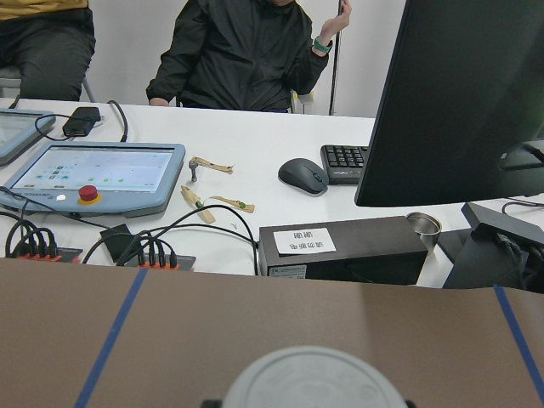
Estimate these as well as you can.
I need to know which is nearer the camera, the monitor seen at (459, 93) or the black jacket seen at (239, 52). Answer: The monitor, I think.
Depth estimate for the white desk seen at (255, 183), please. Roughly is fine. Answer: The white desk seen at (255, 183) sits about 783 millimetres away.
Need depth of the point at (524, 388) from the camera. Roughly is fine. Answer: It's roughly 349 millimetres from the lens.
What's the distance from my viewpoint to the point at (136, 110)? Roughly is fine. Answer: Close to 1038 millimetres.
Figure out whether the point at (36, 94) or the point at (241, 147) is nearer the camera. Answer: The point at (241, 147) is in front.
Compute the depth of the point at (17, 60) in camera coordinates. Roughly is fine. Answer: Depth: 1240 millimetres.
